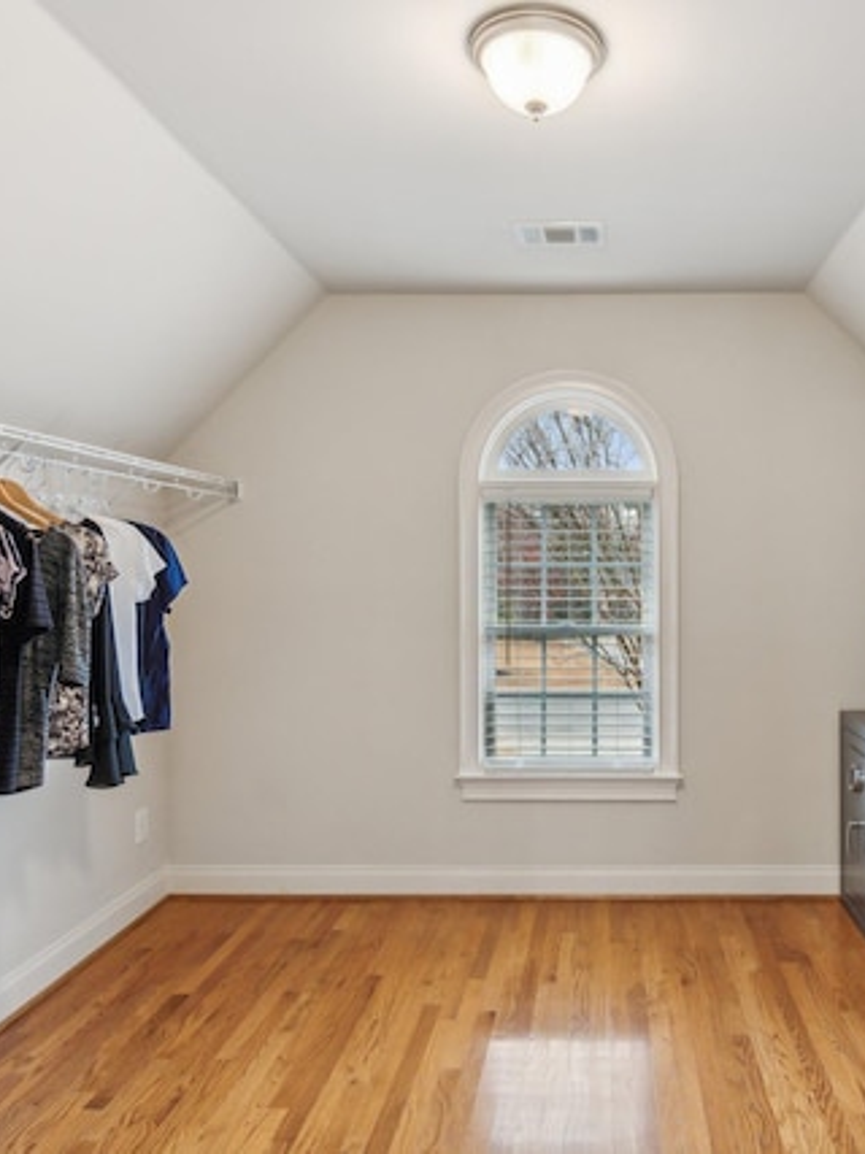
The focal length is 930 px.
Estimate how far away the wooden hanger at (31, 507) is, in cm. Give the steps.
Edges: (0, 478), (57, 526)
True span ≈ 20.8 cm
Span in pixels = sqrt((57 - 0)^2 + (526 - 478)^2) = 75 px
Distance from the camera = focal length * true span / span in pixels = 930 * 20.8 / 75 = 257.9 cm
